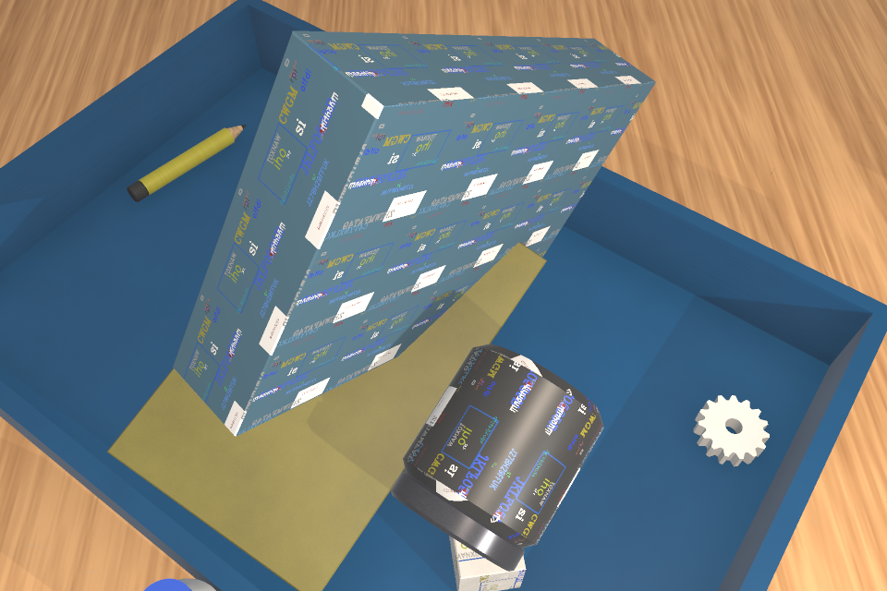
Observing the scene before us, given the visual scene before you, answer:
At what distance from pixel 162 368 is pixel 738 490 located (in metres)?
0.421

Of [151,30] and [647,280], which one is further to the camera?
[151,30]

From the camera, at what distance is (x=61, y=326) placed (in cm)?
61.5

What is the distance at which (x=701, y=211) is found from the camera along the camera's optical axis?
2.265 feet

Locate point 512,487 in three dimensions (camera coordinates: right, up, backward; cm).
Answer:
(3.5, -9.9, -41.2)

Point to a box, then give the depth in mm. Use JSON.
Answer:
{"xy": [391, 200], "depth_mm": 349}

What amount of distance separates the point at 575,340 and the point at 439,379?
15.6 cm

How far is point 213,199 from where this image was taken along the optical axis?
2.261 ft

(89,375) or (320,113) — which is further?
(89,375)

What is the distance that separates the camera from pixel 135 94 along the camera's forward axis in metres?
0.669

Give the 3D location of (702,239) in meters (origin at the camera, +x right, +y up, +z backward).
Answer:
(0.191, 0.041, -0.590)

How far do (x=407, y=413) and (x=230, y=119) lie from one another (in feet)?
1.279

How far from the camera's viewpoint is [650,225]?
613 millimetres

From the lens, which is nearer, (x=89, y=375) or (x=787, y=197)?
(x=89, y=375)

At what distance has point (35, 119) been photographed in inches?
29.39

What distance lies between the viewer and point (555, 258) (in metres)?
0.657

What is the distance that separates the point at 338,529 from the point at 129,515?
0.398ft

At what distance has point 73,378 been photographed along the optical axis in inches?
23.20

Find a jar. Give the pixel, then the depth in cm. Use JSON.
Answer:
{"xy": [498, 453], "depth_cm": 41.3}
